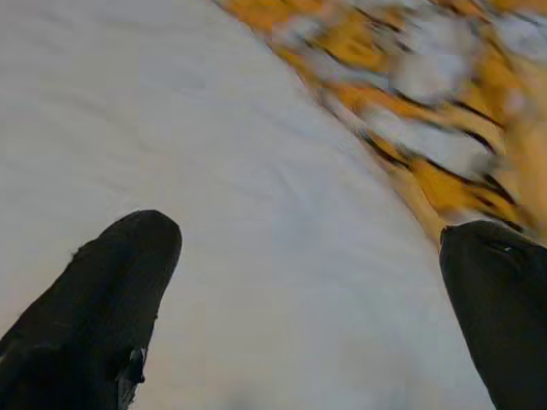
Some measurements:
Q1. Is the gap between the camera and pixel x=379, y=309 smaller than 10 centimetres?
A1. Nope.

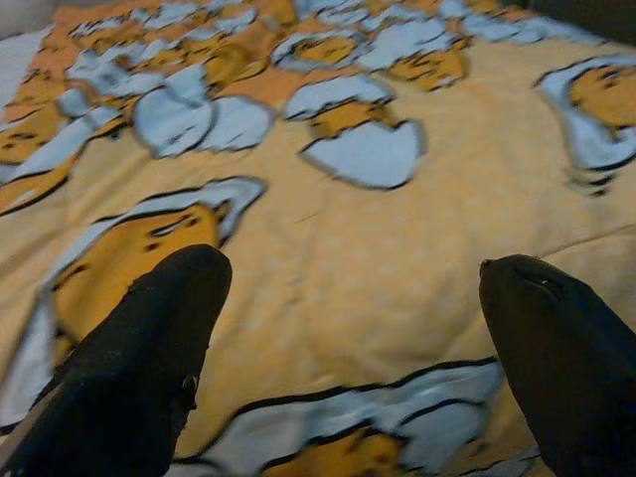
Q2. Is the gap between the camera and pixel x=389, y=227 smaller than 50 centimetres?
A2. Yep.

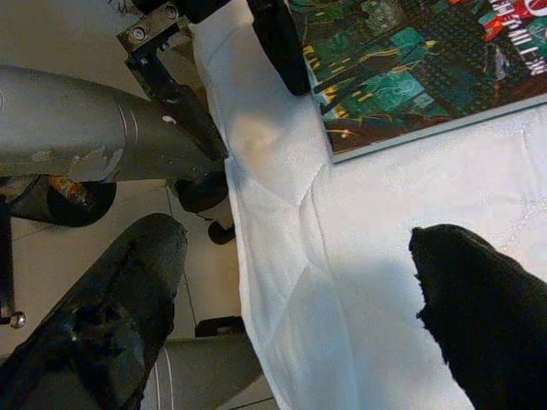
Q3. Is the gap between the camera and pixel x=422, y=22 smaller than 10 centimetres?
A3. Nope.

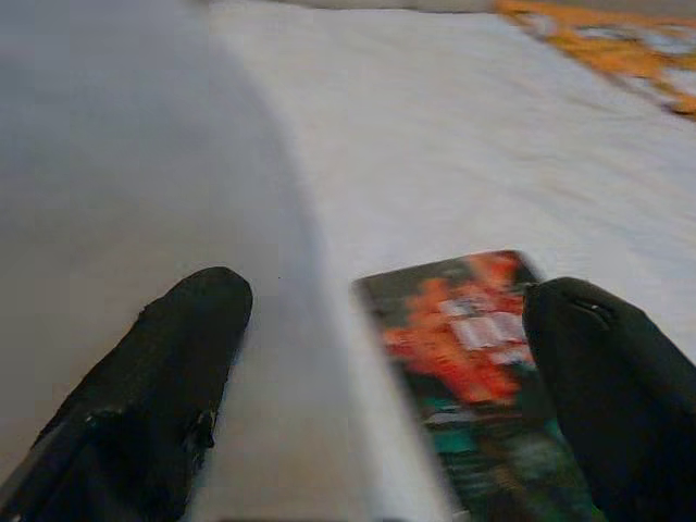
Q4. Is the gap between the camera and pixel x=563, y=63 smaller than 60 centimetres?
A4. Nope.

